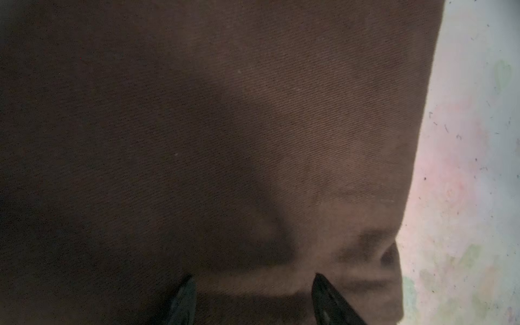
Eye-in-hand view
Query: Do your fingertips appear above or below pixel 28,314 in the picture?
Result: In the picture, the fingertips are above pixel 28,314.
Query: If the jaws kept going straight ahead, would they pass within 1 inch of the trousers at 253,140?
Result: no
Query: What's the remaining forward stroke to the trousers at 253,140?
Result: I'd say 2.8 centimeters.
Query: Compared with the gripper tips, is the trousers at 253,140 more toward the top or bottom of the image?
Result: The trousers at 253,140 is closer to the top edge than the gripper tips.
